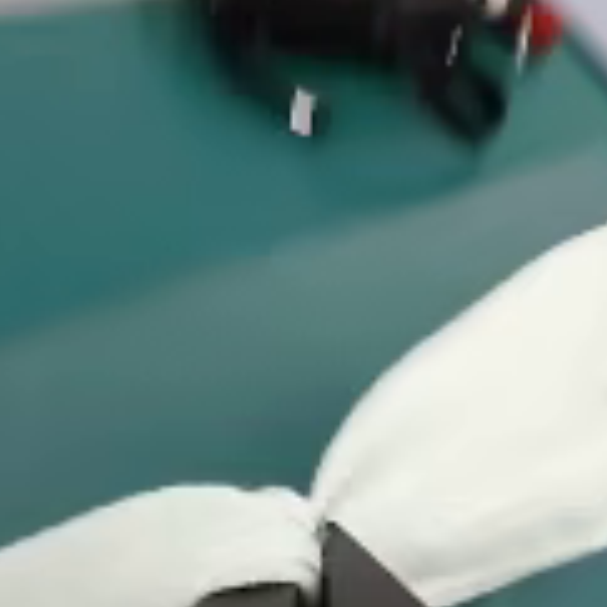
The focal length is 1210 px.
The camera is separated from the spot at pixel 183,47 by 105.5 cm.
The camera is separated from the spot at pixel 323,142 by 103.0 cm.
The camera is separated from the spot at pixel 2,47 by 99.0 cm.
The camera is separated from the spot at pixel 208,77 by 103.9 cm.
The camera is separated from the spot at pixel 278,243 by 94.1 cm.
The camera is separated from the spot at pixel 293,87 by 104.8 cm.
